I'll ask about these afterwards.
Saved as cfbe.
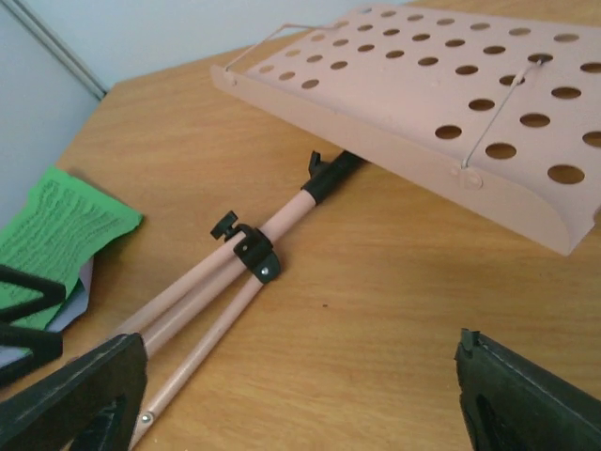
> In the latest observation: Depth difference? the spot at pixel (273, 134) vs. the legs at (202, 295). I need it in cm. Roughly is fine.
15
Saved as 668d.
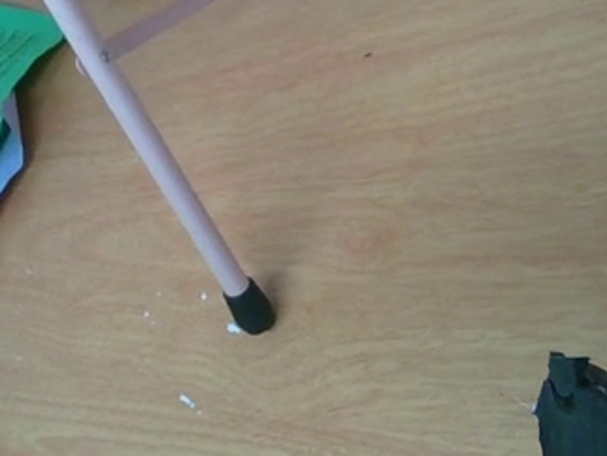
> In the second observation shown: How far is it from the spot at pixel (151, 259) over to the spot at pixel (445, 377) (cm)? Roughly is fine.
19
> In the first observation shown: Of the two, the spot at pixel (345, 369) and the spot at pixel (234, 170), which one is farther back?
spot at pixel (234, 170)
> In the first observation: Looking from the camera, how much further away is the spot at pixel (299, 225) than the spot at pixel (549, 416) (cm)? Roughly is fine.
31
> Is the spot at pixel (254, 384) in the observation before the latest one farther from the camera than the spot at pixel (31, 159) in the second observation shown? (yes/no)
No
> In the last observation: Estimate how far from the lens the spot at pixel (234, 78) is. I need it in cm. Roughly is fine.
45
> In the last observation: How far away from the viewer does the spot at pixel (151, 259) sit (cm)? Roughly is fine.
44
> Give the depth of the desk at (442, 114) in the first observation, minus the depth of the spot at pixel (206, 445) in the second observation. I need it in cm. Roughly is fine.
-9
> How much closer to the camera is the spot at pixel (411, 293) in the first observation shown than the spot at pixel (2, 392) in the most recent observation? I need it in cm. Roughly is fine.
20
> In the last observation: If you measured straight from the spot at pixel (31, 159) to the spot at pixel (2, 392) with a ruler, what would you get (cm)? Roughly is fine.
18
